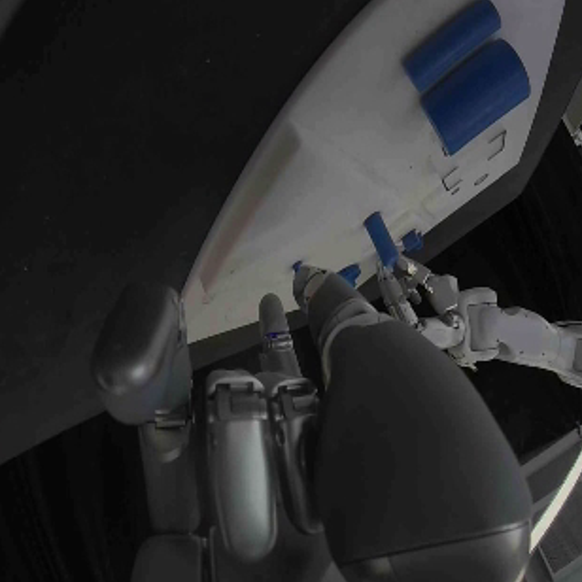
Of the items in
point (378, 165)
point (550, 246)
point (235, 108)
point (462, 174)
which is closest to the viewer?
point (235, 108)

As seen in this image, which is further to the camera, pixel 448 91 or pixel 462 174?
pixel 462 174

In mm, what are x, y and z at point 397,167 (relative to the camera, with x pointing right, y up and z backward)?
(76, 77, -175)

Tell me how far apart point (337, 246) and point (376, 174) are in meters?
0.067

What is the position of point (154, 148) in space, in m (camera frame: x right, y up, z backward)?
(-0.052, 0.044, -0.087)

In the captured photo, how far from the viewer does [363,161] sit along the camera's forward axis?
5.94 inches

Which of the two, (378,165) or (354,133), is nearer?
(354,133)

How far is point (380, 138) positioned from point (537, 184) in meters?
1.496

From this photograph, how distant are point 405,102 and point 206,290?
14.2 centimetres

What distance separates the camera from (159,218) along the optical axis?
0.379ft

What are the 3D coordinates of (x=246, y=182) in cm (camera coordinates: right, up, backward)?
(-2.2, 4.1, -12.0)

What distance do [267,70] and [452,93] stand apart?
0.307ft

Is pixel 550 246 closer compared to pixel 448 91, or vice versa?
pixel 448 91

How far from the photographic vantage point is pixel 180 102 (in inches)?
3.12

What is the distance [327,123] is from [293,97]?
0.074ft

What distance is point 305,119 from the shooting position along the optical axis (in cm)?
10.5

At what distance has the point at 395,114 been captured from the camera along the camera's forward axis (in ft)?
0.409

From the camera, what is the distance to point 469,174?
0.751 ft

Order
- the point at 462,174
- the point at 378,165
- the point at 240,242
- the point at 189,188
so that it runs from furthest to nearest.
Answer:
1. the point at 462,174
2. the point at 378,165
3. the point at 240,242
4. the point at 189,188

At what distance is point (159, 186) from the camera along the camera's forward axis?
102 mm

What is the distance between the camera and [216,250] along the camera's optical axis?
0.470 ft

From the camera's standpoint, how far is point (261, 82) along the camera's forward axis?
0.286 feet

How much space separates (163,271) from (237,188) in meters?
0.061
